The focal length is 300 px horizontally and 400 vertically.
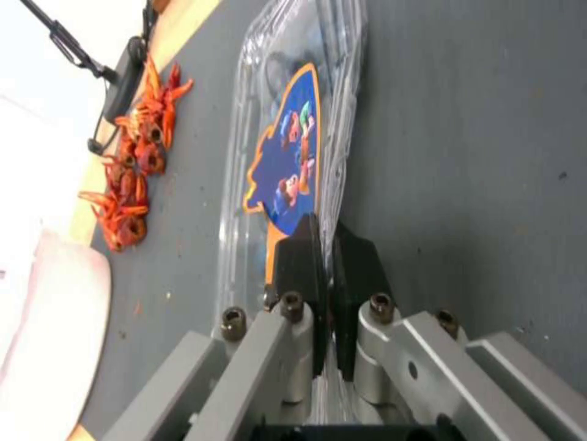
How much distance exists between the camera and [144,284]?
0.314m

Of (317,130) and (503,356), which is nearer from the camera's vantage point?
(503,356)

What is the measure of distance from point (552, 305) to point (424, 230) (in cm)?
4.6

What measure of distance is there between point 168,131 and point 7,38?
2.407ft

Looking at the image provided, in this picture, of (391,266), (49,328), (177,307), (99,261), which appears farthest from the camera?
(99,261)

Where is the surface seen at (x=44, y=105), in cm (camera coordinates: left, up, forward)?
(80.2, 28.2, 93.6)

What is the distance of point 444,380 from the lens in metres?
0.066

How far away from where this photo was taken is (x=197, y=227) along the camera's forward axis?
266 millimetres

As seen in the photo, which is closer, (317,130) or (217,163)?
(317,130)

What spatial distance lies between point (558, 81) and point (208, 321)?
8.54 inches

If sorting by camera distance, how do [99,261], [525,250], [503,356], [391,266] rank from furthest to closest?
[99,261] → [391,266] → [525,250] → [503,356]

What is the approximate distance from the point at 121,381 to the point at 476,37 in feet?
1.161

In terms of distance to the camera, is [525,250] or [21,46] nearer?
[525,250]

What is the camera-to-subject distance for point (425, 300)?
0.398 feet

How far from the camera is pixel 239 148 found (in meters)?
0.240

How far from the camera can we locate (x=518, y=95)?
11.6 cm

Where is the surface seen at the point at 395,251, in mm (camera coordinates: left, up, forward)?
(-46, -10, 135)

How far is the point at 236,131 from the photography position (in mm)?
250

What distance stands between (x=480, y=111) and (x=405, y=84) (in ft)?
0.133

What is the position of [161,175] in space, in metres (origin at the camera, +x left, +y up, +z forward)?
(0.163, 0.043, 0.357)

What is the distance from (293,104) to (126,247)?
0.309 metres

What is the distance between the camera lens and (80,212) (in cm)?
63.7

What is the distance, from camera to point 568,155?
10.1 cm
